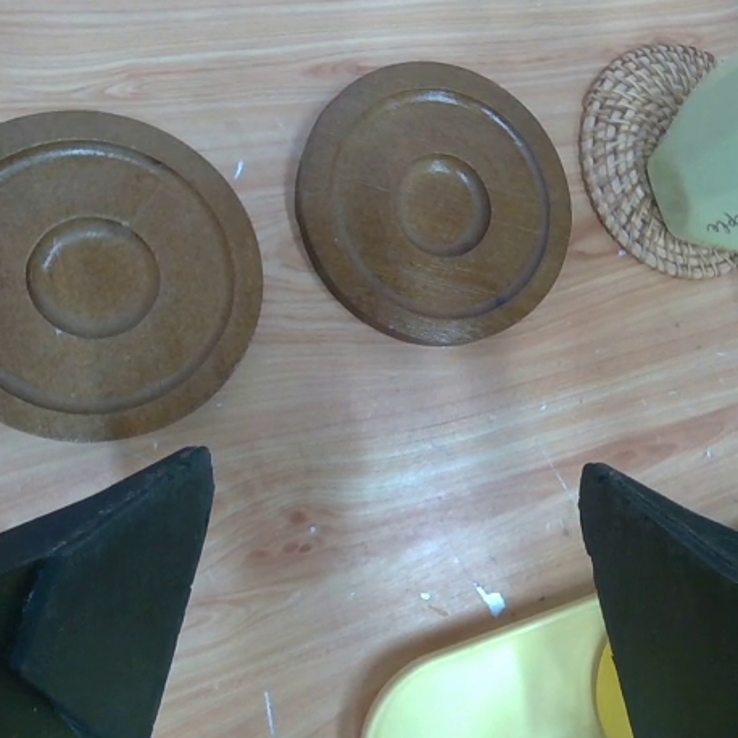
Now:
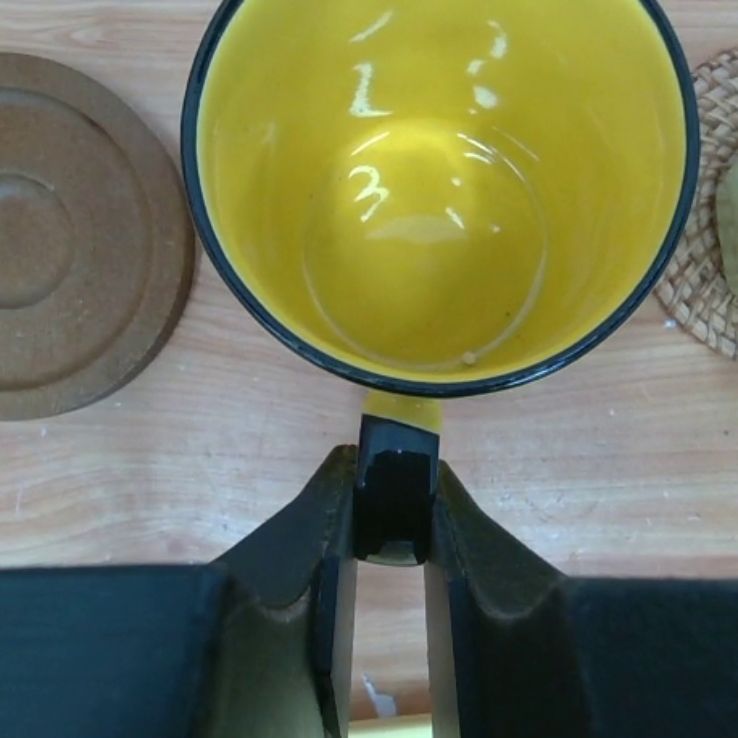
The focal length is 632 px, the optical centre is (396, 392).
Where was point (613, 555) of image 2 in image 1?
[626, 434]
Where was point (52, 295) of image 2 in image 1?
[146, 318]
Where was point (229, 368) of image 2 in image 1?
[308, 352]
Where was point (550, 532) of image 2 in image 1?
[581, 428]
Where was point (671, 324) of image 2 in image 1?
[622, 254]
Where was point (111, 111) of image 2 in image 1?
[170, 150]
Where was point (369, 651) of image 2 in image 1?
[472, 560]
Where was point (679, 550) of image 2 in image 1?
[668, 419]
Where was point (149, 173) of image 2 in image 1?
[214, 197]
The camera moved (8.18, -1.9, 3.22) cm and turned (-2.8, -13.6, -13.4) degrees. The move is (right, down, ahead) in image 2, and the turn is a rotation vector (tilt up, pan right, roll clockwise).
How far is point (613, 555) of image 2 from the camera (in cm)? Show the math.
In image 1: (626, 434)
Lens distortion: small
Corrected for the turn = (626, 434) rotated by (2.8, 13.6, 13.4) degrees = (798, 484)
Shift in x = 798 - 613 = 185 px
Pixels from centre = 798 - 396 = 402 px
Depth = (focal length · move right - pixels from centre · move ahead) / shift = (632 · 8.18 - 402 · 3.22) / 185 = (5169.76 - 1294.44) / 185 = 3875.32 / 185 = 20.9 cm
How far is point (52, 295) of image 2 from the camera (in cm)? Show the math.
In image 1: (146, 318)
Lens distortion: small
Corrected for the turn = (146, 318) rotated by (2.8, 13.6, 13.4) degrees = (330, 255)
Shift in x = 330 - 52 = 278 px
Pixels from centre = 330 - 396 = -66 px
Depth = (focal length · move right - pixels from centre · move ahead) / shift = (632 · 8.18 - (-66) · 3.22) / 278 = (5169.76 - (-212.52)) / 278 = 5382.28 / 278 = 19.4 cm
